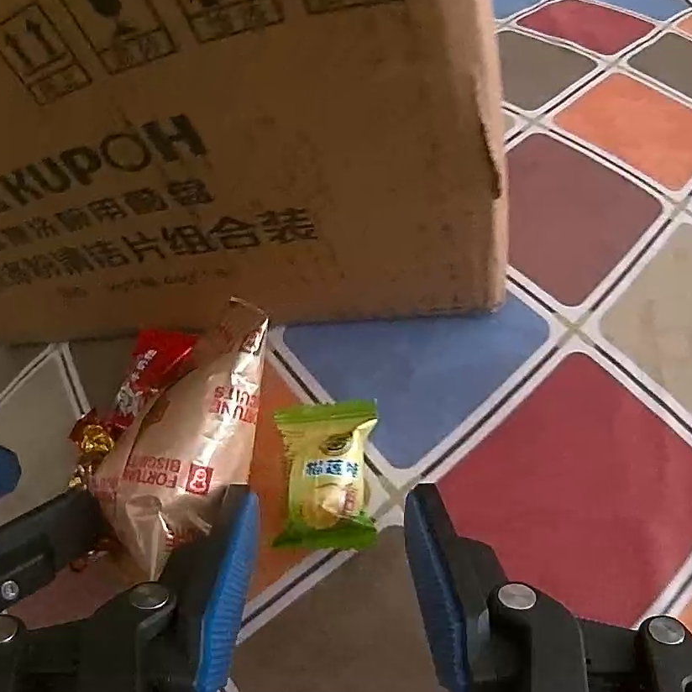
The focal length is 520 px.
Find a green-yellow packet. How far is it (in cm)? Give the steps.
Location: (325, 438)
Edge pixels: (325, 405), (325, 547)
Size in pixels = 547 - 405 = 142 px
Real size ≈ 3.9 cm
Depth = focal length · real size / size in pixels = 520 · 3.9 / 142 = 14.3 cm
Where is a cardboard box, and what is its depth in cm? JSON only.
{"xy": [213, 70], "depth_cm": 8.6}
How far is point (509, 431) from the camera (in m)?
0.14
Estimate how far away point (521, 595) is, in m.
0.07
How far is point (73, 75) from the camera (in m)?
0.09
